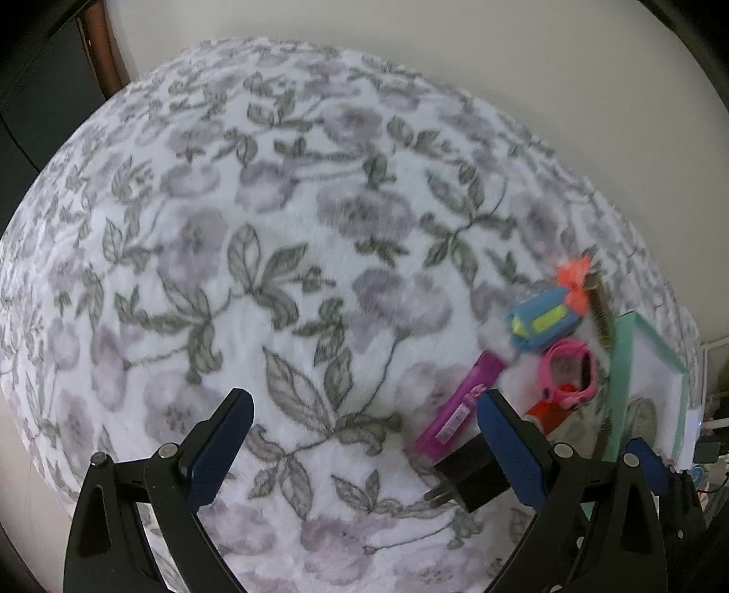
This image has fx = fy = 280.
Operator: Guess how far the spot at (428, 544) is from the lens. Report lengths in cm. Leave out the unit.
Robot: 14.0
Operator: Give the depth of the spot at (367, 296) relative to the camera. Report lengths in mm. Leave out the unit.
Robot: 183
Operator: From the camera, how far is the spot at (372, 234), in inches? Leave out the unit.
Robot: 7.7
